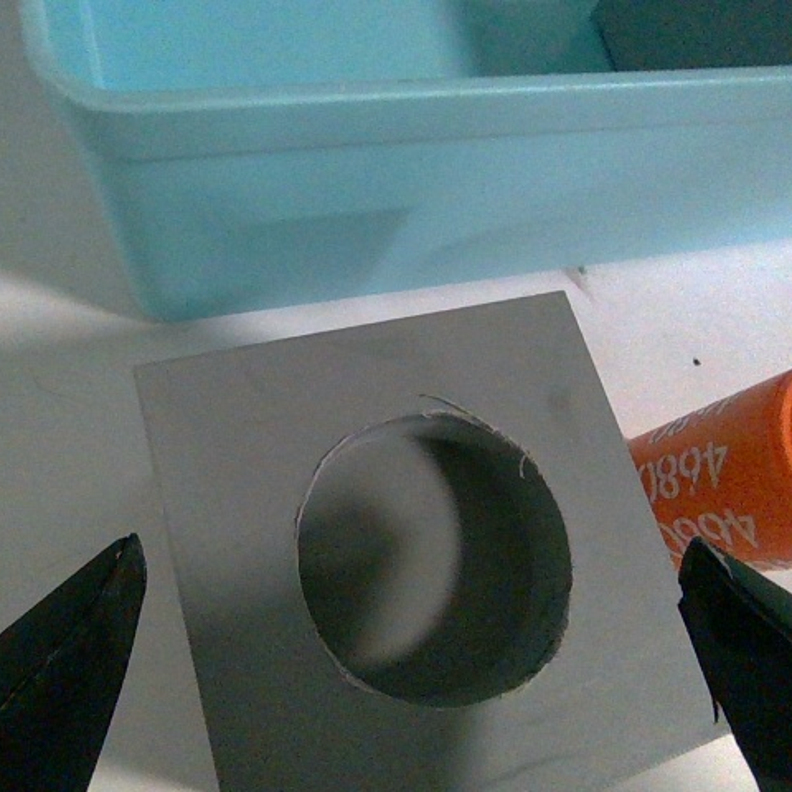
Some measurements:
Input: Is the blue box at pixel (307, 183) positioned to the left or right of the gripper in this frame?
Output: left
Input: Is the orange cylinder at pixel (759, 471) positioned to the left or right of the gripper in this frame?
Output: right
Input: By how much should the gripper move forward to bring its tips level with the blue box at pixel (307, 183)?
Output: about 6.5cm
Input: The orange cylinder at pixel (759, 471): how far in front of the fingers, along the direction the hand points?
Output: about 4.1cm
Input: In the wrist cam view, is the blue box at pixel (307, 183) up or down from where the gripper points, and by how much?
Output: 4.1cm up
